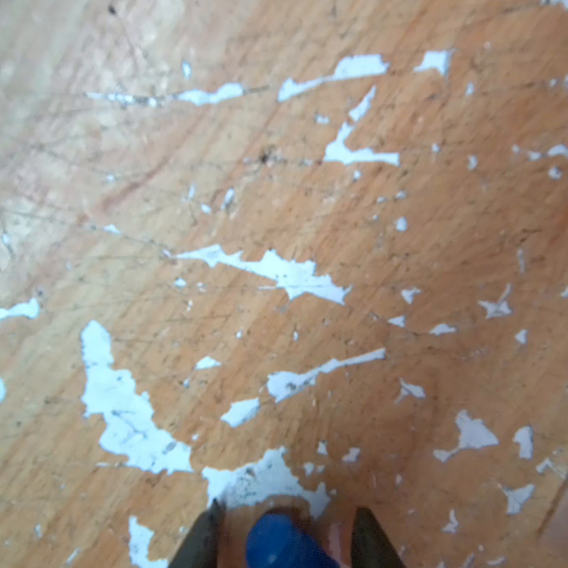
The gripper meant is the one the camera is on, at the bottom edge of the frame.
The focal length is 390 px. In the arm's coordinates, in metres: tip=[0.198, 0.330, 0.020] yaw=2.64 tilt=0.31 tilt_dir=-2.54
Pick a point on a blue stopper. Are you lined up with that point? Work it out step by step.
Blue stopper: pixel (291, 567)
Going straight down, the gripper lands at: (288, 531)
Error right in the picture: about 0.000 m
Error up in the picture: about -0.002 m
Picture right, in the arm's axes = (cos(yaw), sin(yaw)) = (cos(2.64), sin(2.64)) = (-0.877, 0.481)
Picture up, in the arm's axes = (-sin(yaw), cos(yaw)) = (-0.481, -0.877)
Move = error right * picture right + error up * picture up = 0.000 * (-0.877, 0.481) + (-0.002) * (-0.481, -0.877) = (0.001, 0.002) m
Goal = tip + move = (0.198, 0.330) + (0.001, 0.002) = (0.199, 0.332) m
Length of the move = sqrt(0.001^2 + 0.002^2) = 0.002 m
Lined up (within 0.02 m)? 0.002 < 0.02, so yes
